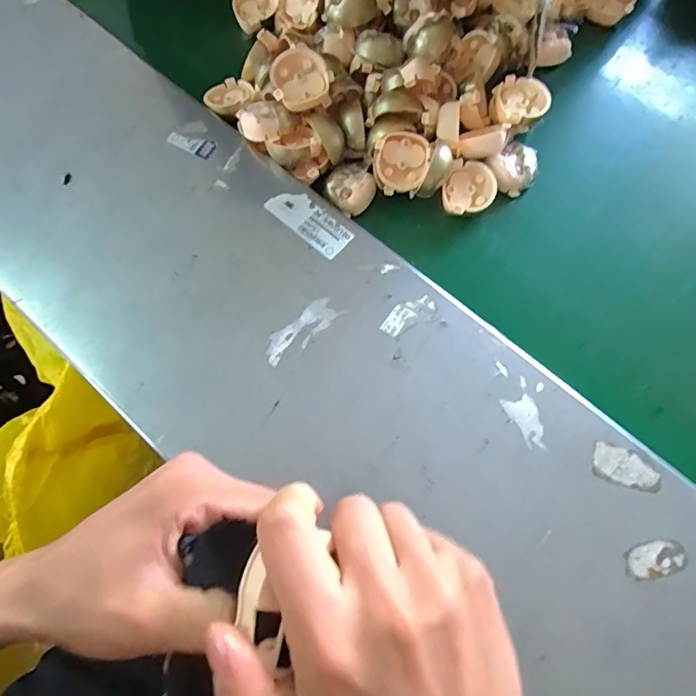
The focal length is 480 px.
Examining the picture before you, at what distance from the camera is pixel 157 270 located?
15.76 inches

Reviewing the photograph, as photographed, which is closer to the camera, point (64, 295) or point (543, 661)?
point (543, 661)

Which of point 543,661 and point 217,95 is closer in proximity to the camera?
point 543,661

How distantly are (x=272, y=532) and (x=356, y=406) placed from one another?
0.637 feet

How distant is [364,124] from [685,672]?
470 mm

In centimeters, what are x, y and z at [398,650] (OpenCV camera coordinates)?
(1.7, 10.2, 16.0)

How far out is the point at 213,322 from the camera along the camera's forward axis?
0.385 meters

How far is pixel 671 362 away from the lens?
0.399m

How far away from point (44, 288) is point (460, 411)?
35.4 cm

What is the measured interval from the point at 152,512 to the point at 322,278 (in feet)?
0.778

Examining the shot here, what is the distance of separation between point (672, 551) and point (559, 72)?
0.453m

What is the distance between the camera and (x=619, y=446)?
1.146 ft

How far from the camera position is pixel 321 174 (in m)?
0.438

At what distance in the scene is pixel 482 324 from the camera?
0.382 meters

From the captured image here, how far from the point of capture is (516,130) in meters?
0.449

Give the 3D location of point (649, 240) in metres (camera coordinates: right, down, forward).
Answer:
(0.275, -0.098, 0.435)

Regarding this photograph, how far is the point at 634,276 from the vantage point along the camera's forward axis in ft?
1.388

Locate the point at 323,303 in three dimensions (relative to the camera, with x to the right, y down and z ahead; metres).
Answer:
(-0.020, -0.036, 0.384)

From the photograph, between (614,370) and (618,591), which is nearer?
(618,591)

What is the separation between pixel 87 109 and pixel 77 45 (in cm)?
7.7

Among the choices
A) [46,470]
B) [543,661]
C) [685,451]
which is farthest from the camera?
[46,470]

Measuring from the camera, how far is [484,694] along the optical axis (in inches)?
6.93

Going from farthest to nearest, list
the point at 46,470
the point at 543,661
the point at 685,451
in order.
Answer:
the point at 46,470
the point at 685,451
the point at 543,661
